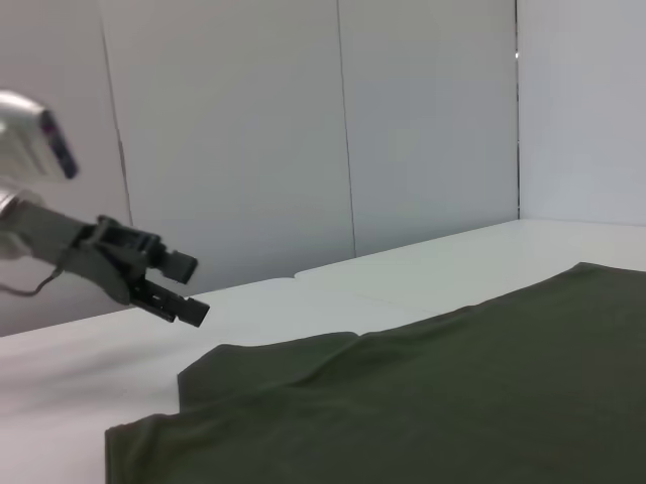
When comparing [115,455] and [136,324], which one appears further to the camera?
[136,324]

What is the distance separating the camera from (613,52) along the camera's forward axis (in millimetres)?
1094

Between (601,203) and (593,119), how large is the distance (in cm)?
15.7

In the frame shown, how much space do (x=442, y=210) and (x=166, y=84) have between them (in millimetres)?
593

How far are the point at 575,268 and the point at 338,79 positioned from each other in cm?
53.2

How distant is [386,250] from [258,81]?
1.237 ft

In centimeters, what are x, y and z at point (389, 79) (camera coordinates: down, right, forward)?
(-30.8, 11.2, 114.8)

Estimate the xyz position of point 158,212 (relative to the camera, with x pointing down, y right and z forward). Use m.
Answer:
(-0.049, -0.268, 0.967)

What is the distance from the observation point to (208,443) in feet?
1.403

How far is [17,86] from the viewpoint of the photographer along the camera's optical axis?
2.806ft

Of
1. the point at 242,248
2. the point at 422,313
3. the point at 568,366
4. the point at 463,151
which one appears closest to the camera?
the point at 568,366

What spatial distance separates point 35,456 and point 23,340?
1.099 ft

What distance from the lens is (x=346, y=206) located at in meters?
1.141

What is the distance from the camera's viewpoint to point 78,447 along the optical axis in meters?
0.460

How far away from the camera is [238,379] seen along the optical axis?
545mm

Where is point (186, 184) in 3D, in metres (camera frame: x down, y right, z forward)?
(-0.096, -0.230, 0.985)

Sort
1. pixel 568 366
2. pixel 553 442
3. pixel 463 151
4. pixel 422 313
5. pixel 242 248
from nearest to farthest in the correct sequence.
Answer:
pixel 553 442
pixel 568 366
pixel 422 313
pixel 242 248
pixel 463 151

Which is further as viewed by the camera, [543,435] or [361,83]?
[361,83]

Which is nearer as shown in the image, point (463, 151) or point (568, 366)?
point (568, 366)

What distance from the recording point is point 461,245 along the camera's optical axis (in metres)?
1.115

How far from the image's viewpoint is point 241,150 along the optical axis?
1027mm

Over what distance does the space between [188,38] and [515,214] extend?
2.519 ft

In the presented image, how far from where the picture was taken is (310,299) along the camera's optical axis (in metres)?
0.827
